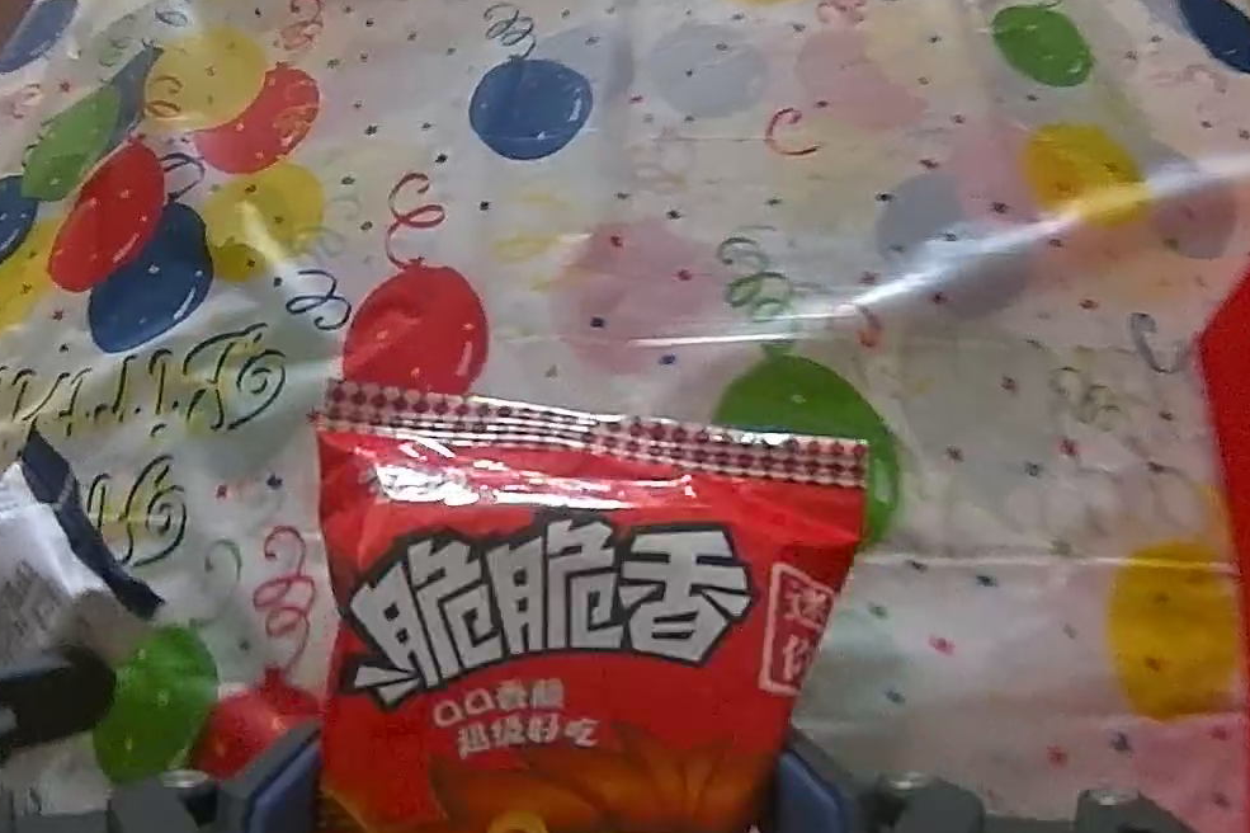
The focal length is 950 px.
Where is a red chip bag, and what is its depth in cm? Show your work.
Pixel: (580, 612)
Opposite edges: (333, 675), (786, 729)
Span in pixels = sqrt((786 - 333)^2 + (729 - 675)^2) = 456 px
Actual span: about 6.3 cm
Distance from the camera = focal length * actual span / span in pixels = 950 * 6.3 / 456 = 13.1 cm
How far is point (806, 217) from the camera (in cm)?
24.3
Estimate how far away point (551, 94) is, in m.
0.27
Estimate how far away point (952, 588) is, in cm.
19.9
